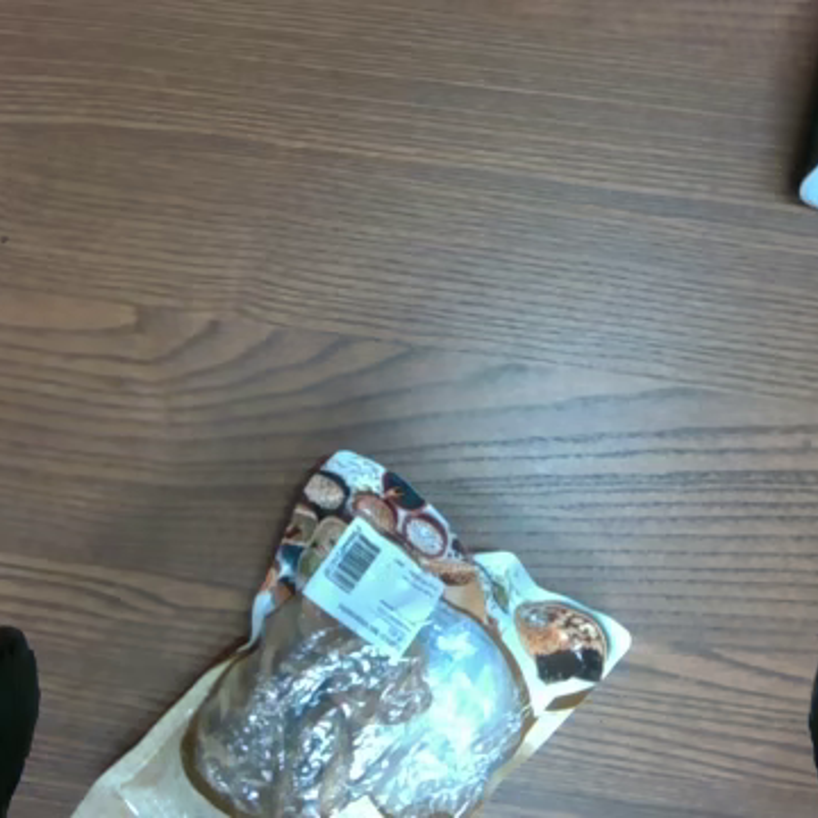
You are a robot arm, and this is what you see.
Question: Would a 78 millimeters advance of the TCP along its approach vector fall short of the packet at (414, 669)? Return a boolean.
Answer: True

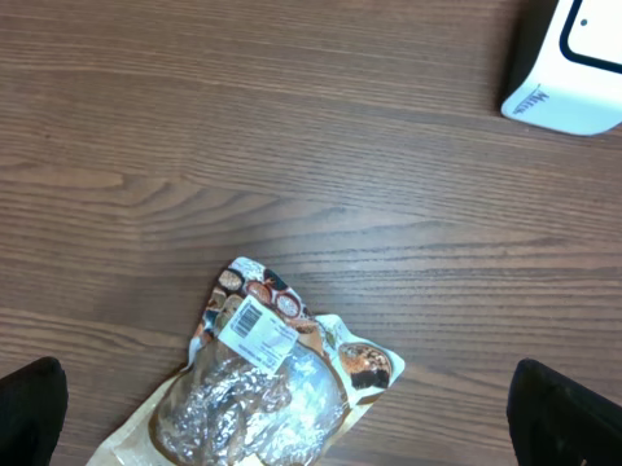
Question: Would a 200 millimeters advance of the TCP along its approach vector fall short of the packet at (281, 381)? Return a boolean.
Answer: False

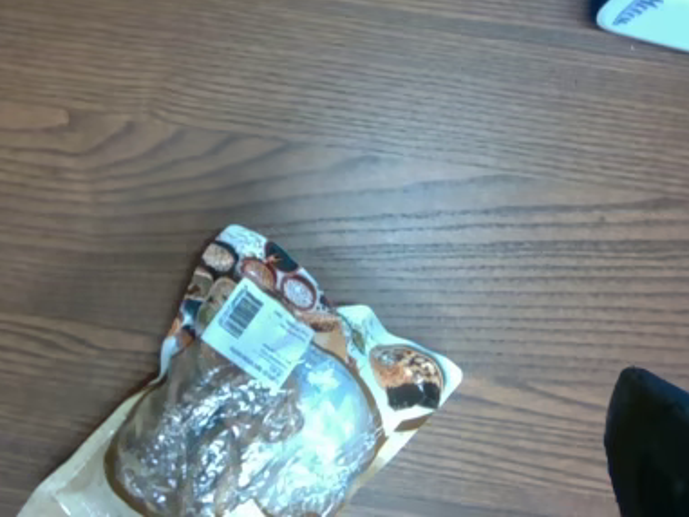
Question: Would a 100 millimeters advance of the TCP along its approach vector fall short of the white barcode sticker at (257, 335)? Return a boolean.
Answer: True

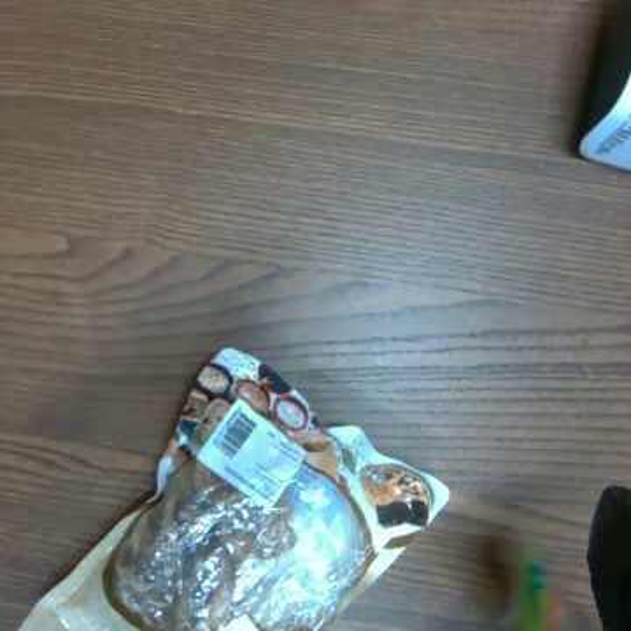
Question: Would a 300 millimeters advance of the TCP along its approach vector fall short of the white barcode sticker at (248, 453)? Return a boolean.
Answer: False

